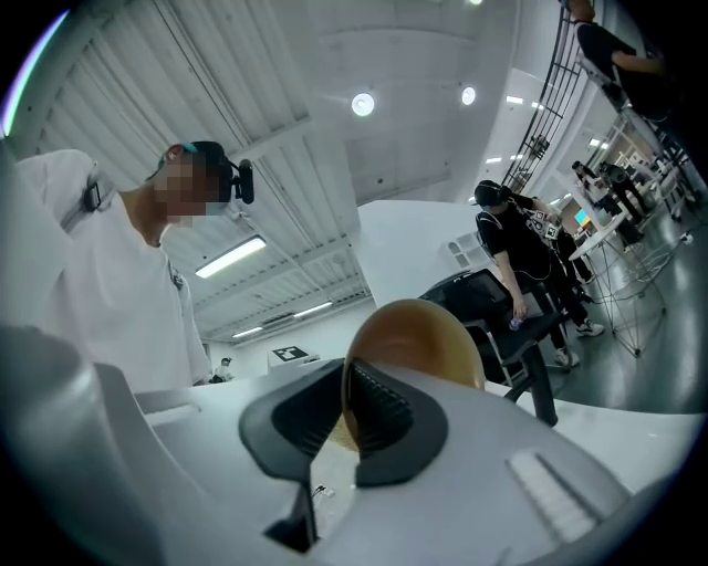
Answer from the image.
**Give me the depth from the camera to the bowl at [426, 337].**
0.14 metres

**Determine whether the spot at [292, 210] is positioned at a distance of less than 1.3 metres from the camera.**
no

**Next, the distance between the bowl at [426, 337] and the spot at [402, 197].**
7.17 metres

